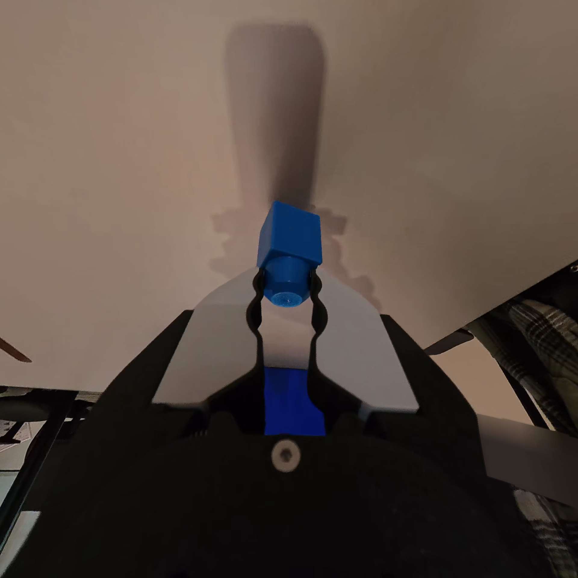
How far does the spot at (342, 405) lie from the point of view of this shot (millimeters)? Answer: About 68mm
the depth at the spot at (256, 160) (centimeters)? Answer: About 14.8cm
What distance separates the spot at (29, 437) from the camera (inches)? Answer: About 75.5in
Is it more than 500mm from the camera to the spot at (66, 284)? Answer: No
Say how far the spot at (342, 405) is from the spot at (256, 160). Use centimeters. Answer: About 14.2cm
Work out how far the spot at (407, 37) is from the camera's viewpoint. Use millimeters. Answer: About 107mm
